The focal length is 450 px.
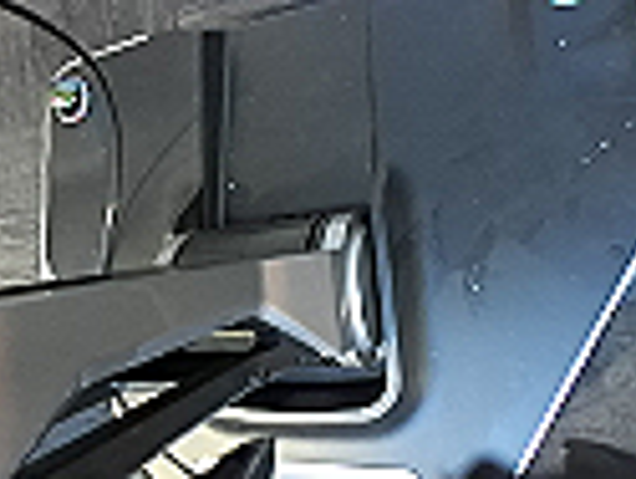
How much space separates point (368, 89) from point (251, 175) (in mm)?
154

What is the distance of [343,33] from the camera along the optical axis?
48.2cm

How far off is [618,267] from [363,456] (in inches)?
10.55

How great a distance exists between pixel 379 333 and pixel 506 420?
0.126 m

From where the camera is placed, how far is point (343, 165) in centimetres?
45.2

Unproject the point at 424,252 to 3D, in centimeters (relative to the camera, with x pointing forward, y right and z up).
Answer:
(38.7, 9.5, -1.1)

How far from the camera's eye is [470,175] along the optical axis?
1.248ft

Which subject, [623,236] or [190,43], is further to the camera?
[190,43]

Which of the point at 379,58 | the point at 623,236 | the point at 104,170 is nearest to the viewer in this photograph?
the point at 623,236

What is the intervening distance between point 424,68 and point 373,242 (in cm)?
17.1

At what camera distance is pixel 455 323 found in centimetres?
37.4

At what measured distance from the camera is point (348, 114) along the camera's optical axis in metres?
0.460

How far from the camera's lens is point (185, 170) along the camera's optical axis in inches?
19.25

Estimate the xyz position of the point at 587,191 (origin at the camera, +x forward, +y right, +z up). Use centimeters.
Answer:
(34.6, 21.8, 3.9)

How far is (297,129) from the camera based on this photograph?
0.480 m

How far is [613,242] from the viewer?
337 mm

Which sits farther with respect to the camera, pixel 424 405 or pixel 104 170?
pixel 104 170

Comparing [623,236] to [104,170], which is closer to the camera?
[623,236]

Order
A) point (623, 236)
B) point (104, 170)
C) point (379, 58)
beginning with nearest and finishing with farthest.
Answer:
point (623, 236) → point (379, 58) → point (104, 170)

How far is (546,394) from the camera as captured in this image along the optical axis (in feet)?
1.137

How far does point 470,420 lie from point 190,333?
0.273m

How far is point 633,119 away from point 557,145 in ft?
0.192

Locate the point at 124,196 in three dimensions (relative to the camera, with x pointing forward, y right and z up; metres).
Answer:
(0.518, -0.219, 0.049)
